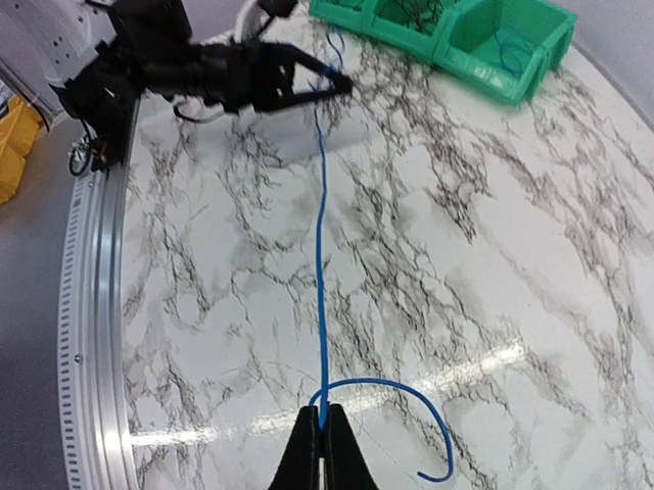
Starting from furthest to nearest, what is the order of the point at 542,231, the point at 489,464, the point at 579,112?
the point at 579,112
the point at 542,231
the point at 489,464

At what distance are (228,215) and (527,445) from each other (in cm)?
37.0

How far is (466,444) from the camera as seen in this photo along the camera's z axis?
0.766 feet

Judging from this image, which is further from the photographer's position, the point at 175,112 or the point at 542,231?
the point at 175,112

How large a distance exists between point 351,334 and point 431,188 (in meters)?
0.163

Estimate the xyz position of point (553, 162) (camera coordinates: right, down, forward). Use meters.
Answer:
(0.253, -0.086, 0.316)

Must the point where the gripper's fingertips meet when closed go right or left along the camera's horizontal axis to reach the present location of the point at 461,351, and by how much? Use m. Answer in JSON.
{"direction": "right", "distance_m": 0.117}

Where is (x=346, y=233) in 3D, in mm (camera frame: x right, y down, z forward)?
(27, -9, 338)

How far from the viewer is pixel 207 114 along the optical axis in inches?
18.48

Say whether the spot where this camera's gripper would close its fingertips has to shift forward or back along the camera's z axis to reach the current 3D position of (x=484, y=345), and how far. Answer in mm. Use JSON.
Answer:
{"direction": "forward", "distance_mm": 170}

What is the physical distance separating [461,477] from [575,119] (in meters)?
0.404

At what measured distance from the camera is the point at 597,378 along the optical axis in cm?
22.3

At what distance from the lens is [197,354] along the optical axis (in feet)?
1.046

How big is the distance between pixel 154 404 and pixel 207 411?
65 millimetres

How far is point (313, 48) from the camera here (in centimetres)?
48.2

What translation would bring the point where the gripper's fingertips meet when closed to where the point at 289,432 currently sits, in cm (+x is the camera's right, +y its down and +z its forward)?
(-2.6, 11.0, 17.7)

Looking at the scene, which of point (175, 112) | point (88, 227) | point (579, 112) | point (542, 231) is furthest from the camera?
point (175, 112)

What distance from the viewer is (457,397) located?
0.252m

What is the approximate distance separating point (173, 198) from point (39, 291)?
0.277m

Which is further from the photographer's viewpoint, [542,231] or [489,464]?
[542,231]

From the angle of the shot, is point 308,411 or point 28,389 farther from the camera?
point 28,389

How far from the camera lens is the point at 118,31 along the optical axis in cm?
25.4

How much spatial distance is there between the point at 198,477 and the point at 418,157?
0.388 m

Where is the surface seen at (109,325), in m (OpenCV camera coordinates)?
(-0.247, 0.098, 0.359)

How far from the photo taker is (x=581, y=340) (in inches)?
9.46

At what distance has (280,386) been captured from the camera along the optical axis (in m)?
0.289

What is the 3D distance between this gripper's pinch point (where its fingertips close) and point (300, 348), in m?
0.212
